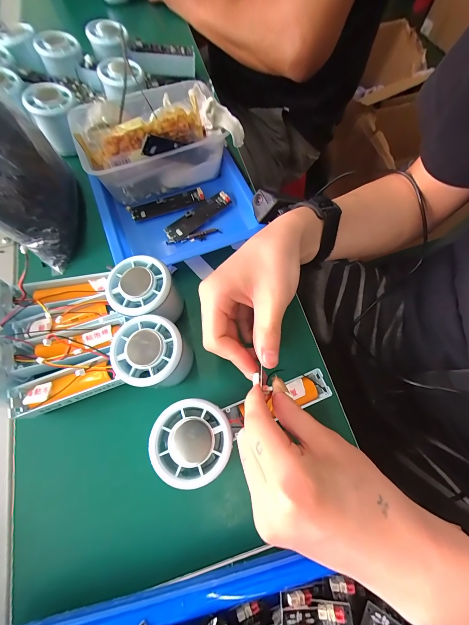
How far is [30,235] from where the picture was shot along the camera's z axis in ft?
0.873

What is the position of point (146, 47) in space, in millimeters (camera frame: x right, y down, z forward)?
(-132, -399, 395)

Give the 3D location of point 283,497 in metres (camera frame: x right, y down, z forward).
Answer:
(0.025, 0.092, 0.131)

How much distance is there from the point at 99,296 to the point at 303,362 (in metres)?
0.207

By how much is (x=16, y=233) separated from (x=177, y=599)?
32.9cm

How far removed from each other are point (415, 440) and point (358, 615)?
0.648ft

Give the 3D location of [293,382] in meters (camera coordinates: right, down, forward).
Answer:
(0.052, 0.062, 0.233)

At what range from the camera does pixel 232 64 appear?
594 mm

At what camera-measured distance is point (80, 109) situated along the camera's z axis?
0.300 m

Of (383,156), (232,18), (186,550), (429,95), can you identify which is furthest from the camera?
(383,156)

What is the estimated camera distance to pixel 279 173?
64.0 cm

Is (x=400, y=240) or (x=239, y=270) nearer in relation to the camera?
(x=239, y=270)

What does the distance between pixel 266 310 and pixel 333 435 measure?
0.097m

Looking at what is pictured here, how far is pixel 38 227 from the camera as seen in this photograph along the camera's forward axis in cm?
26.1

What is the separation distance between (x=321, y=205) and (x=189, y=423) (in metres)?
0.222

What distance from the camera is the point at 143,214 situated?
1.055ft

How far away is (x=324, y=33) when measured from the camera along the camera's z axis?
15.03 inches

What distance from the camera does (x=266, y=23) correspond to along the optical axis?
39.2cm

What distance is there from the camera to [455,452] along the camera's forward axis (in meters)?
0.285

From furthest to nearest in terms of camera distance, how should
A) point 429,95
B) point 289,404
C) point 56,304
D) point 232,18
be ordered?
point 232,18
point 429,95
point 56,304
point 289,404

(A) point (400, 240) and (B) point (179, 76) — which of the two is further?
(B) point (179, 76)

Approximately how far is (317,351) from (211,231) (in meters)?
0.186
